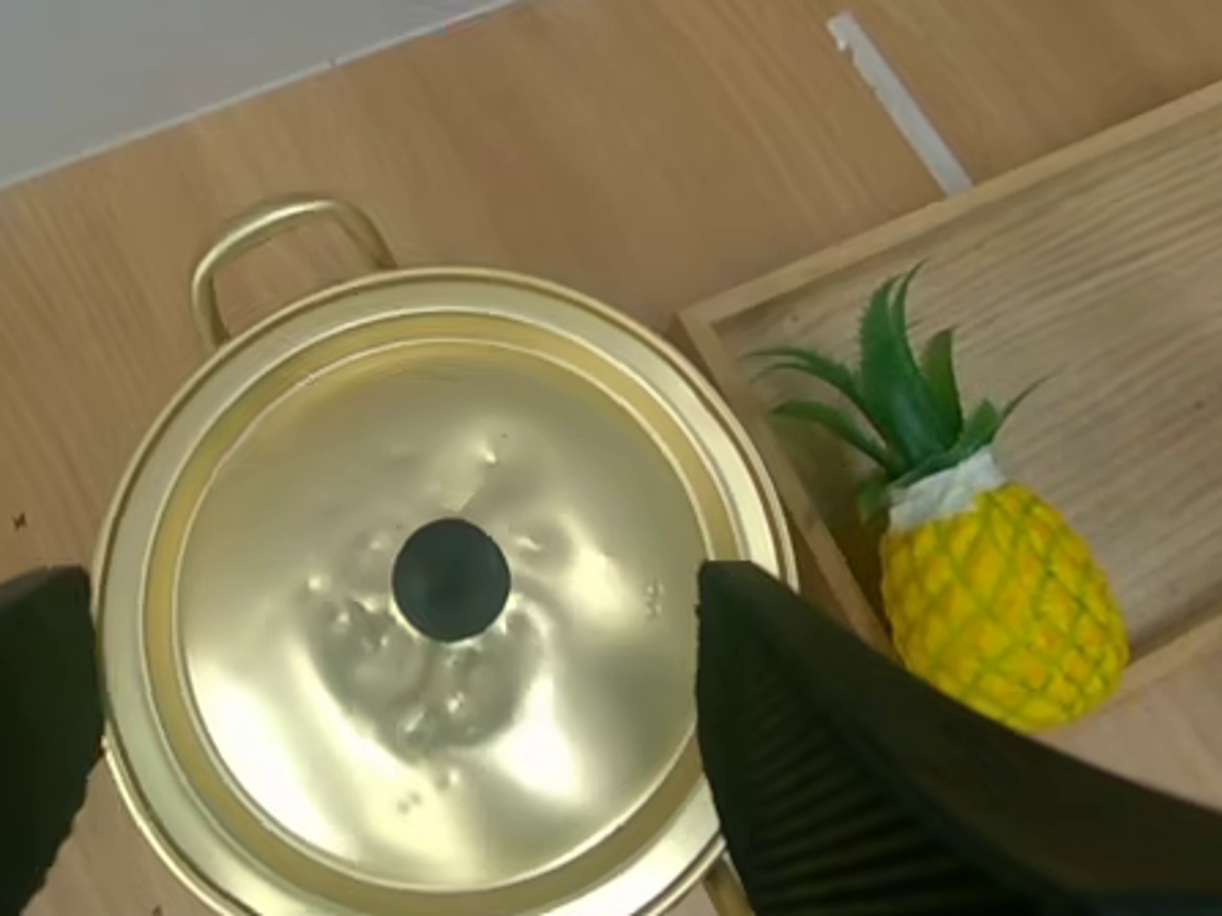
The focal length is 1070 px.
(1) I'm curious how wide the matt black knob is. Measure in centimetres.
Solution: 2.8 cm
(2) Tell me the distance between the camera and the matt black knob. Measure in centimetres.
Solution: 25.1 cm
